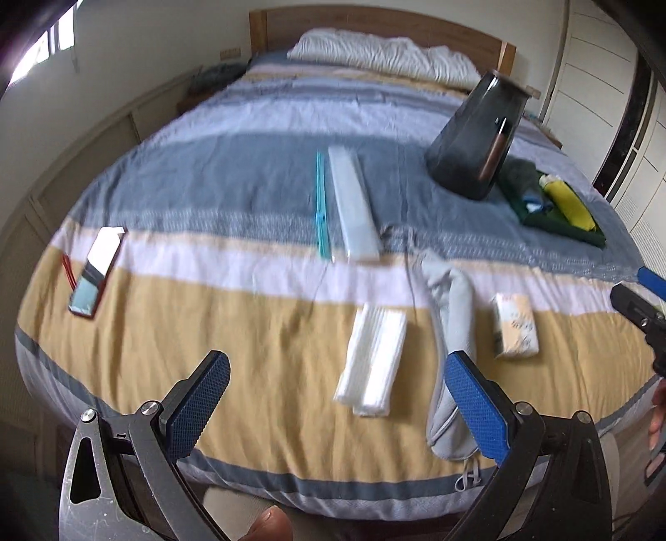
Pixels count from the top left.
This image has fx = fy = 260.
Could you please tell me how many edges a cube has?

A cube has twelve edges.

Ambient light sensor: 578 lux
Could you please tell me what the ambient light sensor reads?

578 lux

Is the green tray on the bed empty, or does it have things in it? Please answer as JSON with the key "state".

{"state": "has things in it"}

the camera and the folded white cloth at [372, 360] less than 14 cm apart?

no

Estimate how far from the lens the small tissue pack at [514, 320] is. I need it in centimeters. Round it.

23 cm

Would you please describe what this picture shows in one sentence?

A gripper's two blue-padded jaws reach over a bed with striped covers, on which various small household items are spread out.

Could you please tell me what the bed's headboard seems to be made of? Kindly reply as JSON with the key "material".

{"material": "wood"}

